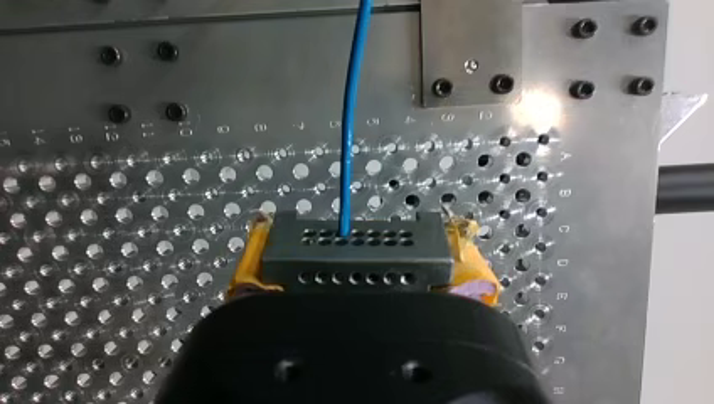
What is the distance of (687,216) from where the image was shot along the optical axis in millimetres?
318

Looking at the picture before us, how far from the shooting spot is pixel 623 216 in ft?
0.931

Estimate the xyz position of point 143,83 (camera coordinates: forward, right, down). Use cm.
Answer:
(26.9, -11.3, -7.0)

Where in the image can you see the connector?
[379,268]

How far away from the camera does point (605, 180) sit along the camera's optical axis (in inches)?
10.99

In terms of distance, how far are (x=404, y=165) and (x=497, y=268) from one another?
3.16 inches

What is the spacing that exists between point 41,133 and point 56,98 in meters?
0.021

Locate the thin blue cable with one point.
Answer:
(352, 101)

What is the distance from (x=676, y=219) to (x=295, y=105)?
0.245 meters

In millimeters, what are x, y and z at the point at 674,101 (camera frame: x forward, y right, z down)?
(284, 176, -64)

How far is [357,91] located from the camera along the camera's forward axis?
0.884 ft

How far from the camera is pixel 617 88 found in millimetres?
267

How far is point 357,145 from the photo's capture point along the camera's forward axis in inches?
10.87

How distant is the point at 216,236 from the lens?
288 millimetres

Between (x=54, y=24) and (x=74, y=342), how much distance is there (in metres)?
0.179

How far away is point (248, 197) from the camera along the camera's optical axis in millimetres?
283

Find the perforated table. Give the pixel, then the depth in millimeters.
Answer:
(127,253), 290 millimeters
